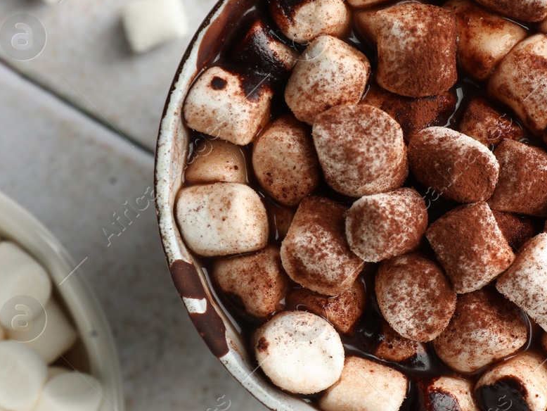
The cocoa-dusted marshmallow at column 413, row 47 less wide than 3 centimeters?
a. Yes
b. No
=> a
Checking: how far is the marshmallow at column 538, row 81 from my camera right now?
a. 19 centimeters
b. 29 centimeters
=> a
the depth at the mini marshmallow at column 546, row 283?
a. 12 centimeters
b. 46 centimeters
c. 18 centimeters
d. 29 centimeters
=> c
